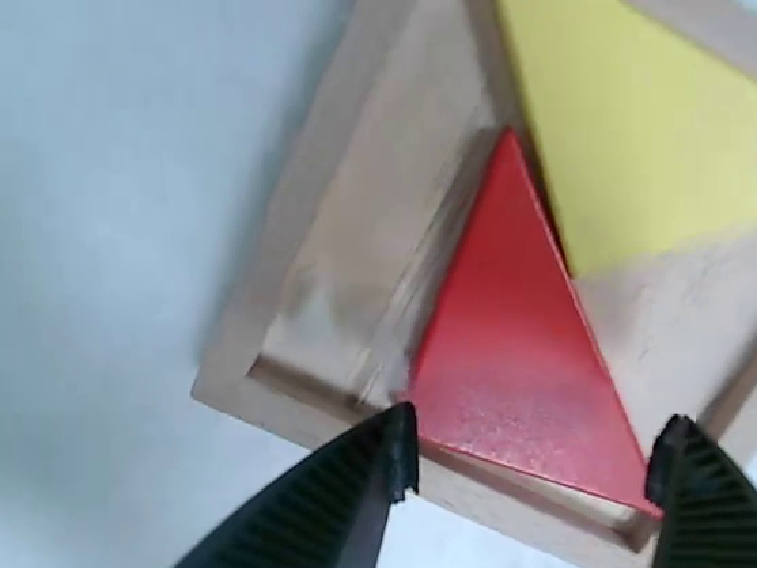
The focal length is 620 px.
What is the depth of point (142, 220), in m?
0.143
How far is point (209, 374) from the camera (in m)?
0.144
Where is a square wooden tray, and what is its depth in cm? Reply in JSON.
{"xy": [288, 231], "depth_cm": 13.7}
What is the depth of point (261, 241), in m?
0.137
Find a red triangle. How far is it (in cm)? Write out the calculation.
Pixel: (510, 368)
Endpoints: (410, 394), (586, 323)
Apparent size = √((586 - 410)² + (394 - 323)²) = 190 px
Real size ≈ 4.4 cm
Depth = focal length × real size / apparent size = 620 × 4.4 / 190 = 14.4 cm
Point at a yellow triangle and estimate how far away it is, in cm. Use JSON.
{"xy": [653, 135], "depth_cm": 12.7}
